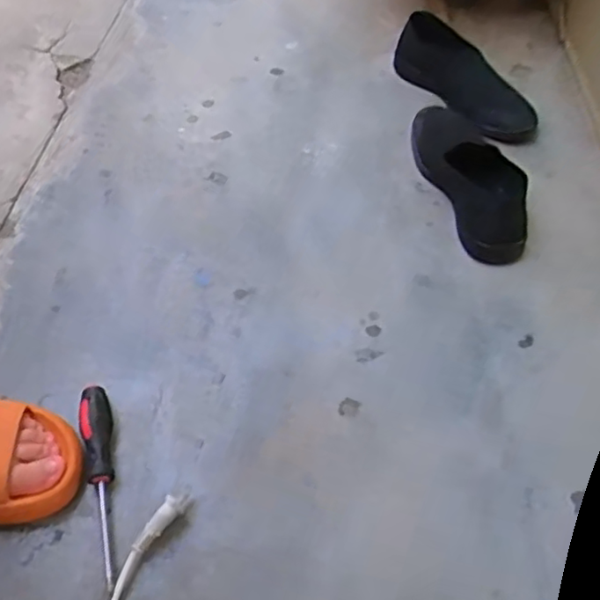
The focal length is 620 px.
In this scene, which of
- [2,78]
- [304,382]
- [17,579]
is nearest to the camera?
[17,579]

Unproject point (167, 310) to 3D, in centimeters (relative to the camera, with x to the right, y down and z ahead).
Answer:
(-15.0, 1.2, 69.6)

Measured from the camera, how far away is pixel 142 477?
570 millimetres

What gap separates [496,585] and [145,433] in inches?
13.41

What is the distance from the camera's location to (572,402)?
0.593 metres

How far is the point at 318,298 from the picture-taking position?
0.699 meters

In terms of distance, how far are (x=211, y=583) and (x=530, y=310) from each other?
1.401 feet

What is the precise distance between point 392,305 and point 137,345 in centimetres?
28.2

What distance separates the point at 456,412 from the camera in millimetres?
600

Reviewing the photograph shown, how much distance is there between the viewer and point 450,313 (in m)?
0.683

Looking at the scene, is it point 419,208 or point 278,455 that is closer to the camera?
point 278,455

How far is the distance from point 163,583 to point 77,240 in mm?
438

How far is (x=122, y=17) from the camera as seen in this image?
1127 millimetres

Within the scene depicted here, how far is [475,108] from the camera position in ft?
2.848

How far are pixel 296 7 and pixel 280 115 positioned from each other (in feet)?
0.913

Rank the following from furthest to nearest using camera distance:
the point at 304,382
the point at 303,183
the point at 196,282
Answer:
the point at 303,183, the point at 196,282, the point at 304,382

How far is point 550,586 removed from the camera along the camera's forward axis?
1.625 feet

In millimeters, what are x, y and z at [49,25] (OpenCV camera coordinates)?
(-446, -490, 1097)

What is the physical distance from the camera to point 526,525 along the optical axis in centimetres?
52.8

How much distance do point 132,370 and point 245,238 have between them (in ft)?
0.743

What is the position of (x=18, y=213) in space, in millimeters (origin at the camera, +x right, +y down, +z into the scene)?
(-363, -112, 796)

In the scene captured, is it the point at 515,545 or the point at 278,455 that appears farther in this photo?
the point at 278,455

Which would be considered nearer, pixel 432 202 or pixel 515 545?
pixel 515 545
